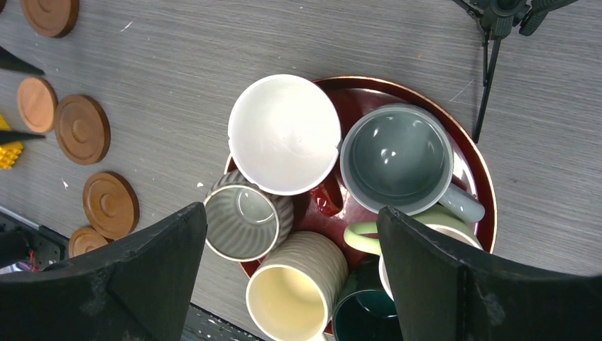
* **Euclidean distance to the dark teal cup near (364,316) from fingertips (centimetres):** 26
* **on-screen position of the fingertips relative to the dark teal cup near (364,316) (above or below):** above
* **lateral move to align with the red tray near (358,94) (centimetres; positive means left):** -7
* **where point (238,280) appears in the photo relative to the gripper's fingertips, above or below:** below
